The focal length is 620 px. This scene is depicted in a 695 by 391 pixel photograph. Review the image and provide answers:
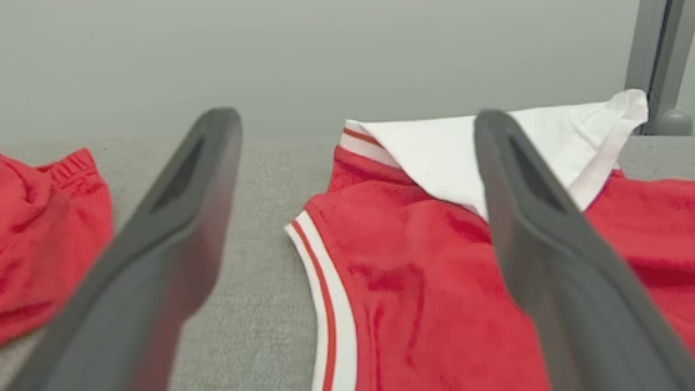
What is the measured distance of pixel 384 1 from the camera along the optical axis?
651 mm

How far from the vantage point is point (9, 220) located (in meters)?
0.285

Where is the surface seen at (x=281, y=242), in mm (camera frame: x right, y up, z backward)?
(-34, -24, -331)

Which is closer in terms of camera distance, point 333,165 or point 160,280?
point 160,280

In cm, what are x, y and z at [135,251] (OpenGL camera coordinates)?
(-2.5, -0.7, -7.7)

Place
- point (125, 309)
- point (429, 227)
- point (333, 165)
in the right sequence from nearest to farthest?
point (125, 309) → point (429, 227) → point (333, 165)

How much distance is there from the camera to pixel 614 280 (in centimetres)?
7.4

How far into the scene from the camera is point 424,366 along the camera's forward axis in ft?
0.840

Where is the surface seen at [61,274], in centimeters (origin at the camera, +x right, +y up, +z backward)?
(-13.2, -3.6, -29.7)

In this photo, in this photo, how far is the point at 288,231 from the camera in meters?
0.331

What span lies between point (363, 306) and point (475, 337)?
5.3cm

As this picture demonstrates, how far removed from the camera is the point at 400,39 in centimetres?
67.4

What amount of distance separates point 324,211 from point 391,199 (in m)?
0.039

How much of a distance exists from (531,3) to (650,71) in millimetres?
171

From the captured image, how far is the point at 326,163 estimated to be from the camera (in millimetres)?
404

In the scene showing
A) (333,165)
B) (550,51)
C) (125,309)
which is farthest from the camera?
(550,51)

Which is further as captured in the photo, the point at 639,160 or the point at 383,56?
the point at 383,56

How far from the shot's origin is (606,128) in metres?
0.333

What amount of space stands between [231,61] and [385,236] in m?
0.458

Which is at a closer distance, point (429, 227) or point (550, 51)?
point (429, 227)

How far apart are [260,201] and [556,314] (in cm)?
30.1

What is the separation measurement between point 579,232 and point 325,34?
631 millimetres

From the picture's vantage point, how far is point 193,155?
0.302 feet
